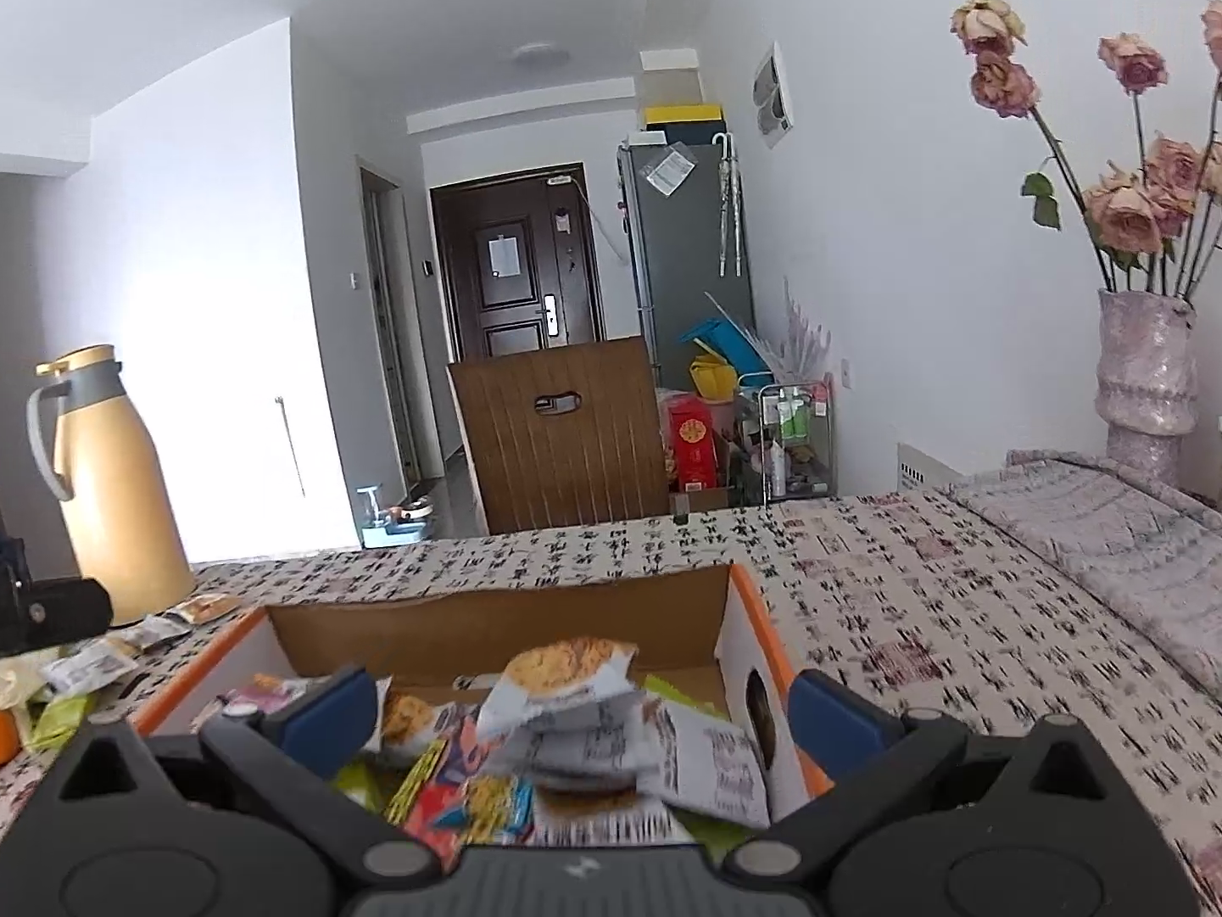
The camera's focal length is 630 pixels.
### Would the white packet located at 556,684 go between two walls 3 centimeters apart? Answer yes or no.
no

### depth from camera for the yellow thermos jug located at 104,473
0.537 meters

